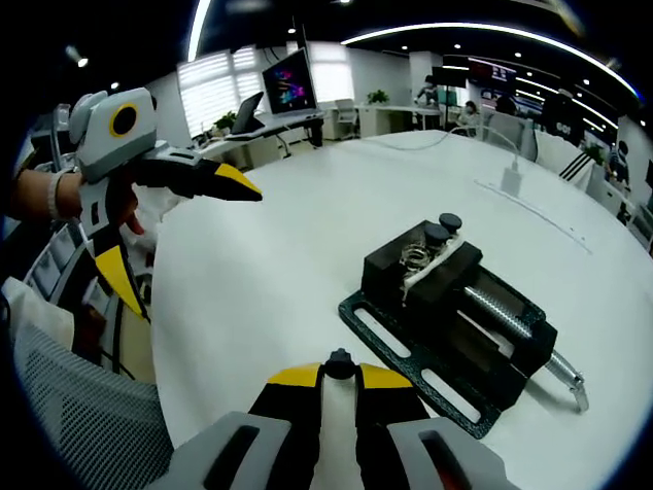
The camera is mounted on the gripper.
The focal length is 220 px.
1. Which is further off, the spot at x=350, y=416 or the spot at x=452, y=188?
The spot at x=452, y=188.
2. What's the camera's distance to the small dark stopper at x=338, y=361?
4.4 in.
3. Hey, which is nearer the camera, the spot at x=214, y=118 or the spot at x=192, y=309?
The spot at x=192, y=309.
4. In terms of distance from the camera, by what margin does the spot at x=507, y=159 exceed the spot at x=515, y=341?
17.2 in.
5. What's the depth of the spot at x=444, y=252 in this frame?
5.6 in.
